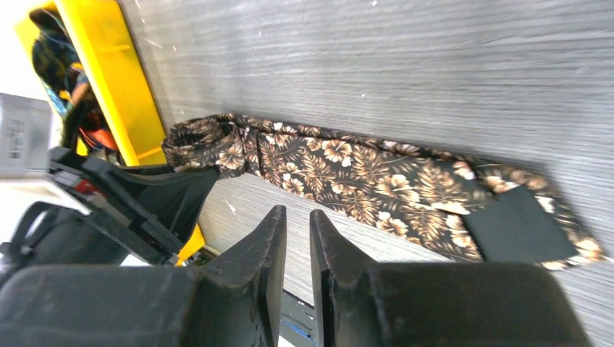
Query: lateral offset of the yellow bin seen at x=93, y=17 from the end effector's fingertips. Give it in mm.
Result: Estimate: 215 mm left.
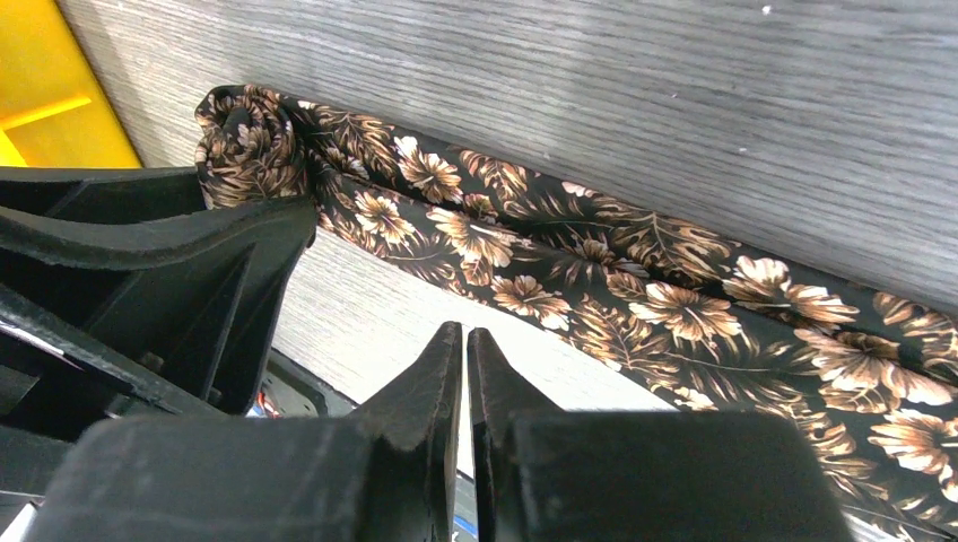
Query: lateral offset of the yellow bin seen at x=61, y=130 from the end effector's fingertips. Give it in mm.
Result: Estimate: 204 mm left.
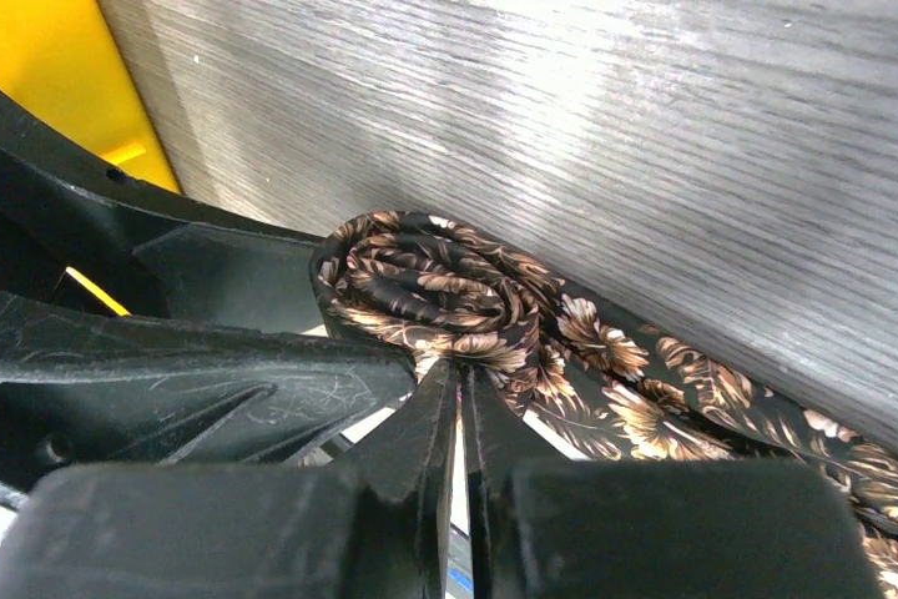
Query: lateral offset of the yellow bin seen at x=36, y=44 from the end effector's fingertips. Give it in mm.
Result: Estimate: 150 mm left.
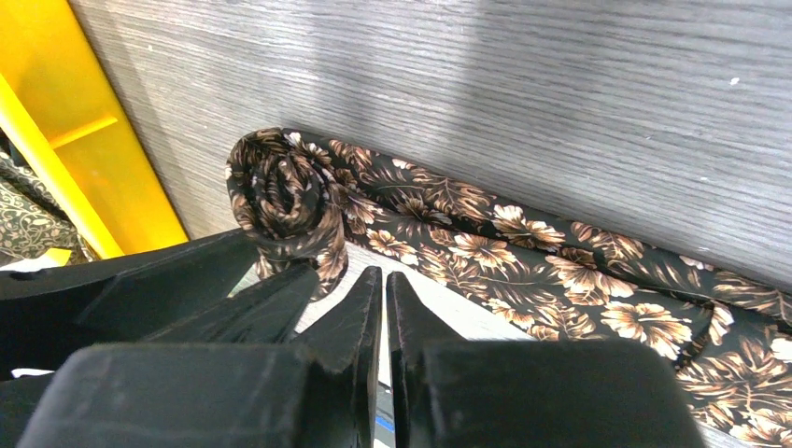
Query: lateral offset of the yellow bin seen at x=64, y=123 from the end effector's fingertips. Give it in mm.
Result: Estimate: 183 mm left.
